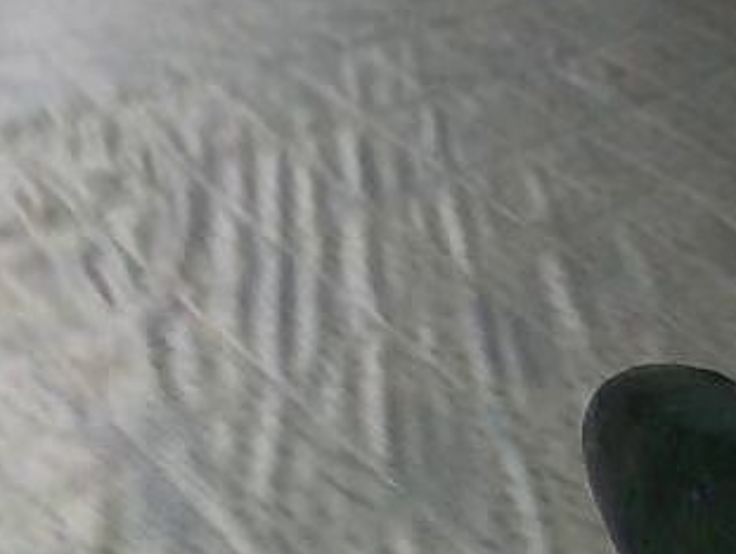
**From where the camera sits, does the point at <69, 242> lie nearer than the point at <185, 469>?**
No

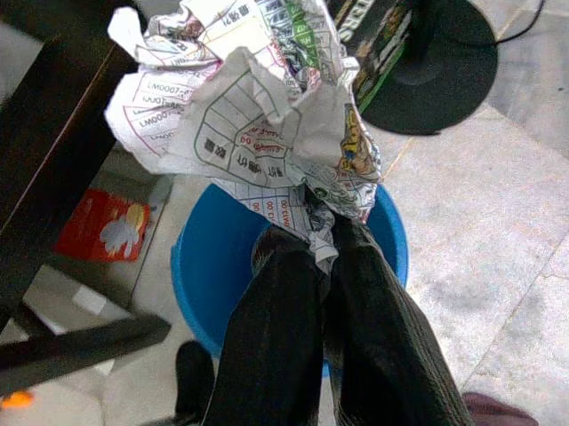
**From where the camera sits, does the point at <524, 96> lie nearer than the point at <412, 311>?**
No

